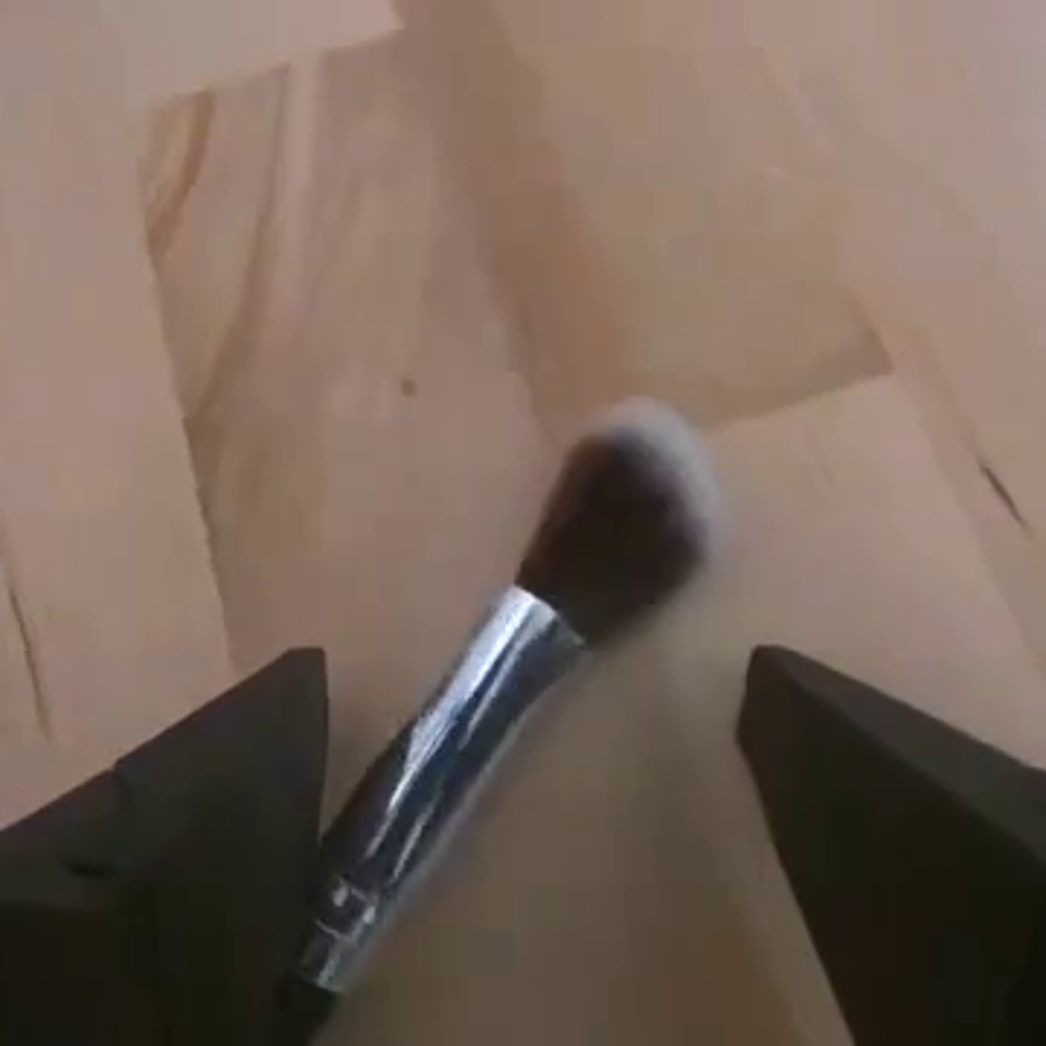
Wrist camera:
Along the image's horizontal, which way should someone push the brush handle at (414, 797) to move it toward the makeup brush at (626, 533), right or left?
right
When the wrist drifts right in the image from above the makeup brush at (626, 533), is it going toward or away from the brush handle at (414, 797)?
away from
